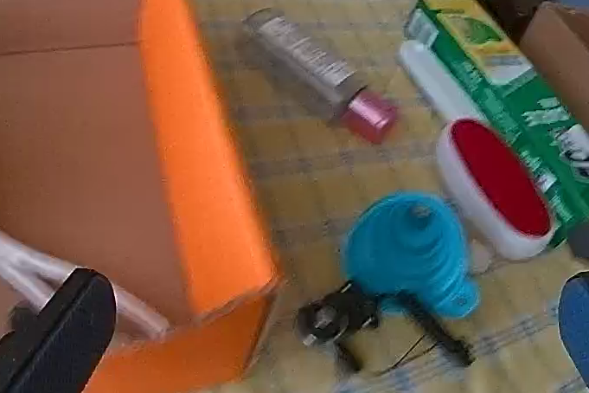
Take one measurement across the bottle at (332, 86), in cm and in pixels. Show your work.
Physical size ≈ 12.5 cm
Edge pixels: (251, 14), (386, 135)
Size in pixels = sqrt((386 - 251)^2 + (135 - 14)^2) = 181 px
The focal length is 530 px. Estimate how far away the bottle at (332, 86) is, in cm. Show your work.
Depth = focal length * physical size / size in pixels = 530 * 12.5 / 181 = 36.6 cm
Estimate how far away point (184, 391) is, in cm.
20.5
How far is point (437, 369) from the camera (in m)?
0.25
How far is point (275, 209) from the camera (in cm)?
29.7
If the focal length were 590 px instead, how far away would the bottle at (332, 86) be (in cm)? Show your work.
Depth = focal length * physical size / size in pixels = 590 * 12.5 / 181 = 40.7 cm
